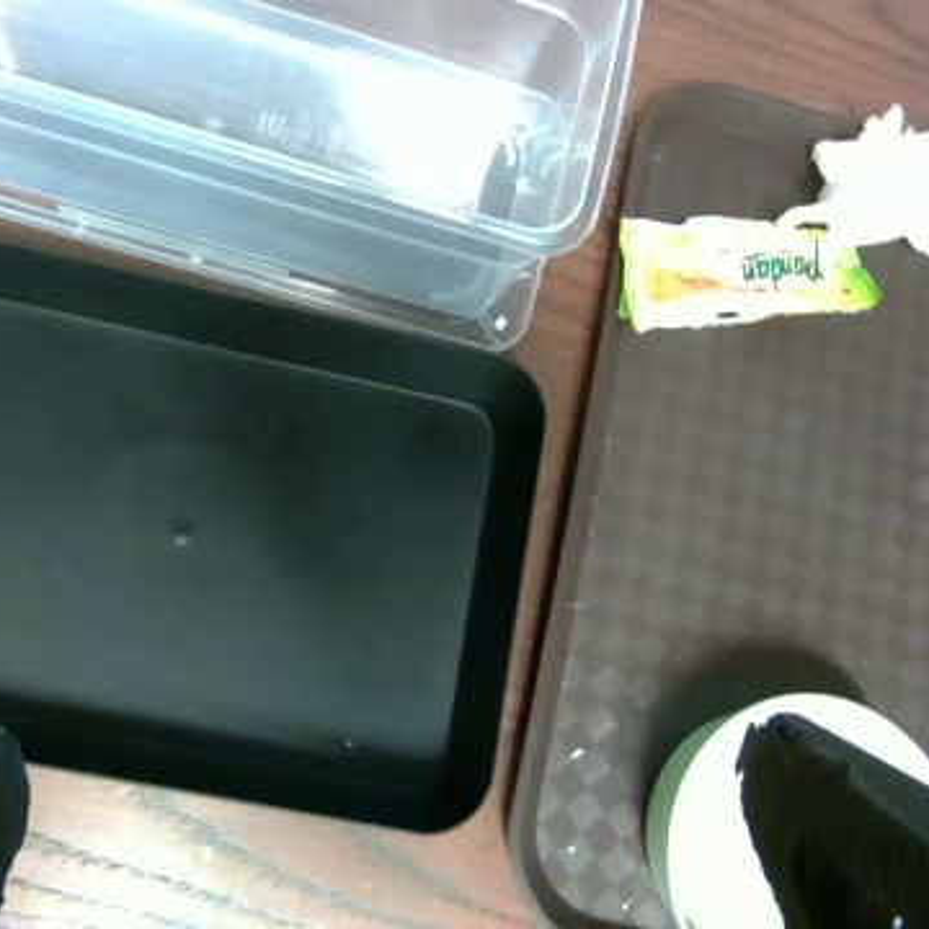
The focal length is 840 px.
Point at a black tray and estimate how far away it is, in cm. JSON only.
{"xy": [156, 512], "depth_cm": 34.6}
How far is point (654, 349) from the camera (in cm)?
39.6
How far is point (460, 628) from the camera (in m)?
0.352
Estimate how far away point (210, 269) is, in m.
0.366
